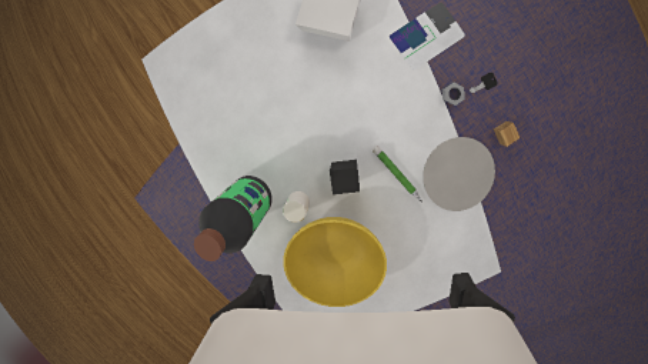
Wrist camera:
The gap between the jaw tips and the pen at (396, 172) is about 26 cm.
For the fingertips to be even with point (266, 117), the arm must advance 26 cm.
The sideways correction needed to align the end effector with the cylinder at (296, 206) is 8 cm left.
